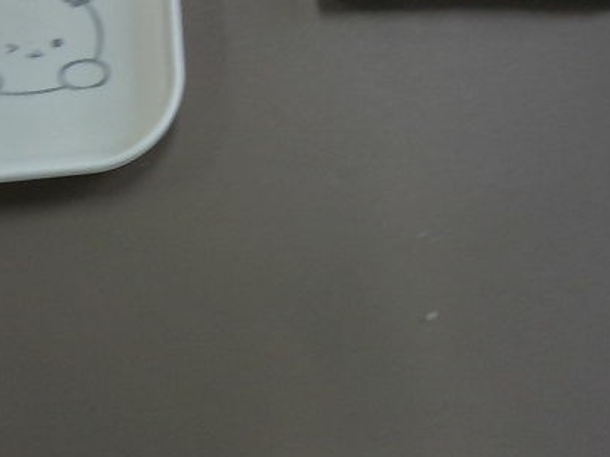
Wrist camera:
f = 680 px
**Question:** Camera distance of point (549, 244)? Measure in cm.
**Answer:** 25.5 centimetres

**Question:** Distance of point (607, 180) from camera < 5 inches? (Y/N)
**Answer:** N

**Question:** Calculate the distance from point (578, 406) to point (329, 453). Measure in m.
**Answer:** 0.088 metres

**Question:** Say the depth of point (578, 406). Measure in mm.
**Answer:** 245 millimetres

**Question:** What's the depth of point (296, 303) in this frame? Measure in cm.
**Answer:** 24.6 centimetres

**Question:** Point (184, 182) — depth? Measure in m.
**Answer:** 0.252 metres

